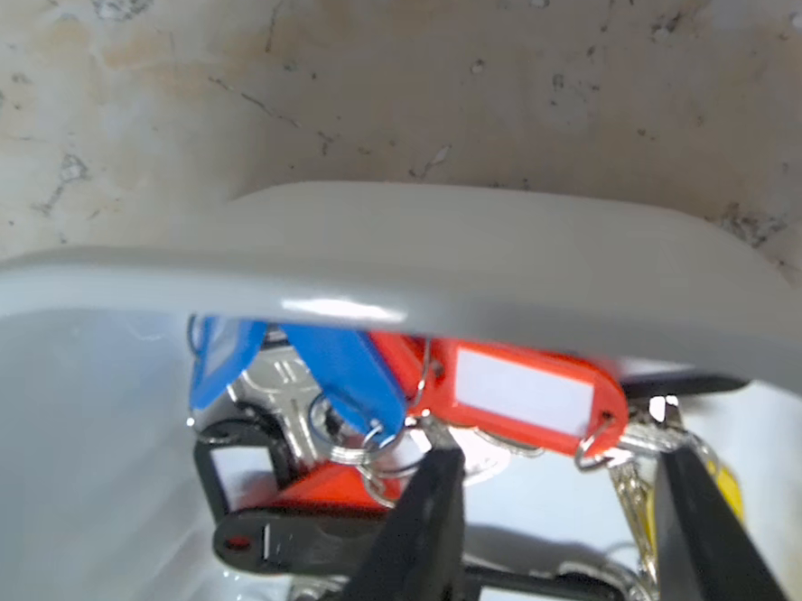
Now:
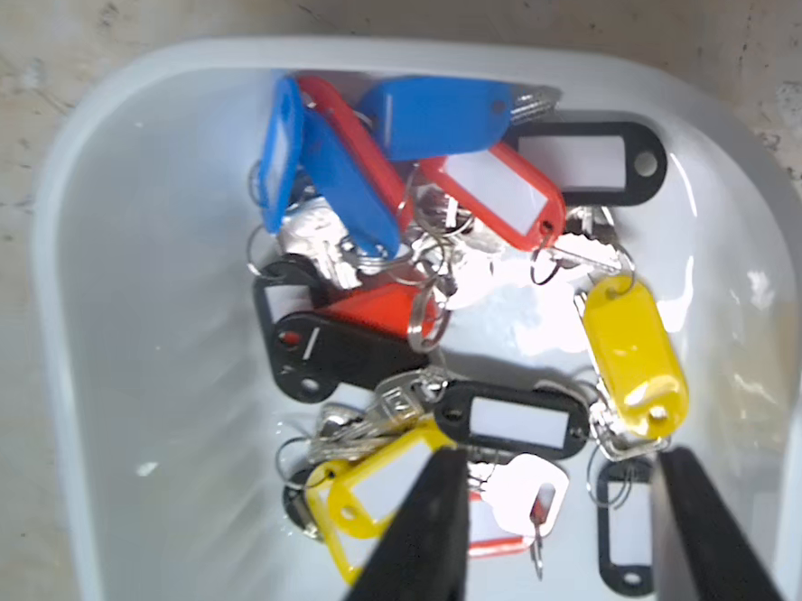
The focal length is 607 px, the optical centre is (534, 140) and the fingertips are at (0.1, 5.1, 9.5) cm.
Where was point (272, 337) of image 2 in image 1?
[219, 531]
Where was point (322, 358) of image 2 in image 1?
[285, 555]
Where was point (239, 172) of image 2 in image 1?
[175, 320]
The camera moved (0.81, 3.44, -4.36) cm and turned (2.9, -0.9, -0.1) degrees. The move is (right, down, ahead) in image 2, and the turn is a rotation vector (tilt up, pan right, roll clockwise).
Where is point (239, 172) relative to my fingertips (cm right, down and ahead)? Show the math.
Match in image 1: (175, 320)
Lens distortion: small
With the camera's turn undone = (175, 320) rotated by (-2.9, 0.9, 0.1) degrees = (182, 352)
Disparity in y = 352 - 172 = 180 px
Pixels from centre = 352 - 140 = 212 px
Depth = (focal length * move down - pixels from centre * move ahead) / disparity = (607 * 3.44 - 212 * (-4.36)) / 180 = (2088.08 - (-924.32)) / 180 = 3012.4 / 180 = 16.7 cm
Right of the camera = (x - centre x) * depth / focal length = (239 - 534) * 16.7 / 607 = -8.1 cm
Down from the camera = (y - centre y) * depth / focal length = (172 - 140) * 16.7 / 607 = 0.9 cm
Offset = (right, down, depth) - fingertips = (-8.1, 0.9, 16.7) - (0.1, 5.1, 9.5) = (-8.2, -4.2, 7.2) cm
Is that point where the fingertips would close? no
